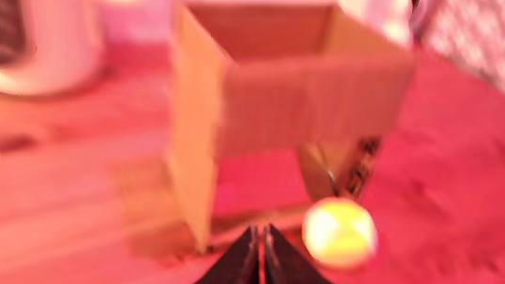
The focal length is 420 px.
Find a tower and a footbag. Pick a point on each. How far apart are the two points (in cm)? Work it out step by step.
Tower: pixel (288, 104), depth ≈ 28.1 cm
Footbag: pixel (341, 234), depth ≈ 34.0 cm
Offset in the image plane ≈ 11.0 cm
Depth offset = 34.0 - 28.1 = 5.9 cm
Distance = sqrt(offset in the image plane^2 + depth offset^2) = sqrt(11.0^2 + 5.9^2) = 12.5 cm
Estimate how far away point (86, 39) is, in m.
0.496
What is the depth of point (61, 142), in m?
0.444
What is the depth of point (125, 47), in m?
0.643
